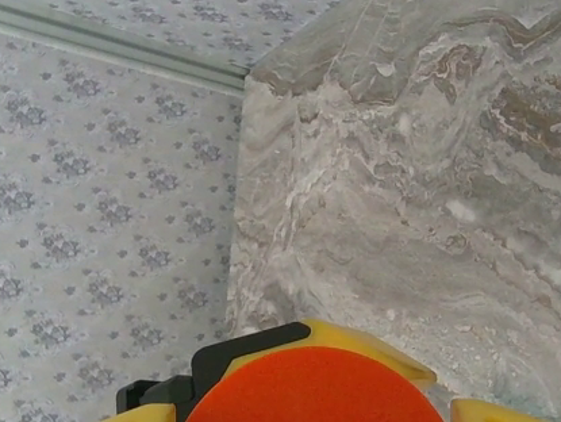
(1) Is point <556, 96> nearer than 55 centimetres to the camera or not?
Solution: yep
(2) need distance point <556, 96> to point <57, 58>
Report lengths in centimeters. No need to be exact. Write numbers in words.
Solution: sixty-six centimetres
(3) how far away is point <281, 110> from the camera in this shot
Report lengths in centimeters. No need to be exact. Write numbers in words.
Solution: seventy centimetres
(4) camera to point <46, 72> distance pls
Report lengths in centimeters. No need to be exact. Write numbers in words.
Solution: seventy-five centimetres
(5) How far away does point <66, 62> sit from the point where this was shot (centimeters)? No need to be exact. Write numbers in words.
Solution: seventy-six centimetres
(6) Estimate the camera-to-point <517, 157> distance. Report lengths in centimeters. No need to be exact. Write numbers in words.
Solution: thirty-seven centimetres
